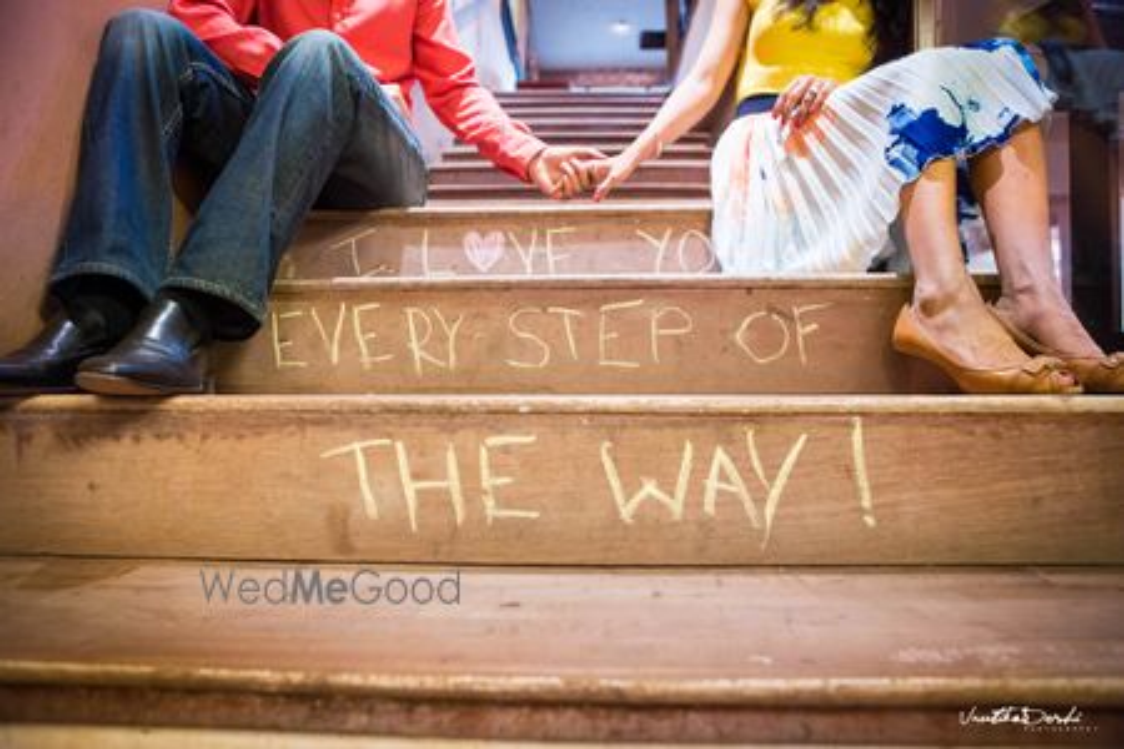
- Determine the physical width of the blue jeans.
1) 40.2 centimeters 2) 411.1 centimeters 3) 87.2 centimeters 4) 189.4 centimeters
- 1
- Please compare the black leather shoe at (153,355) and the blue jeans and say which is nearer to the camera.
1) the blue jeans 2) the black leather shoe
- 2
